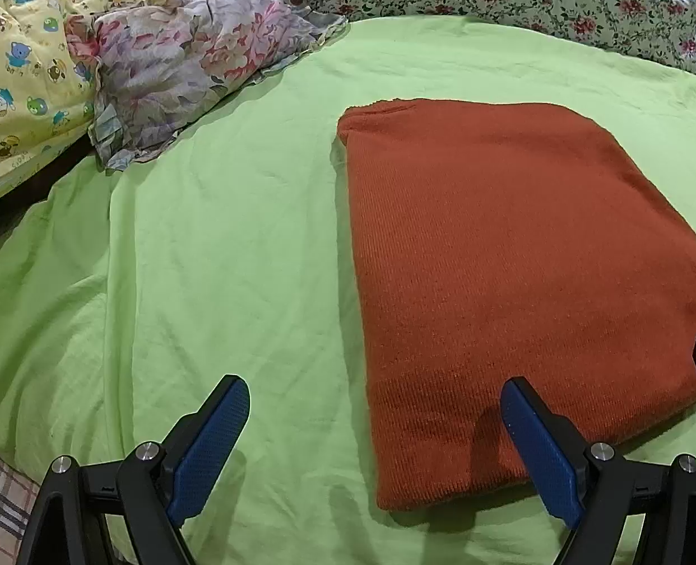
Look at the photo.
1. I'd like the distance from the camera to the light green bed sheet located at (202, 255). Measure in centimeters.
24.6
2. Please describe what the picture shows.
A folded rust-orange knitted item lies on a light green sheet, with patterned fabrics along the top edge and two black gripper jaws with blue pads at the bottom.
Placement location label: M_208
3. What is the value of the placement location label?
The placement location label is M_208.
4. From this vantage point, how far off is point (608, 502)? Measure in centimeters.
4.4
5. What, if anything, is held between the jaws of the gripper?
Nothing is held between them
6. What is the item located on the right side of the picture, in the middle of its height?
A rust-orange knitted fabric item
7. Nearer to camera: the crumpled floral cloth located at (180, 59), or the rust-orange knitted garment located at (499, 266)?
rust-orange knitted garment
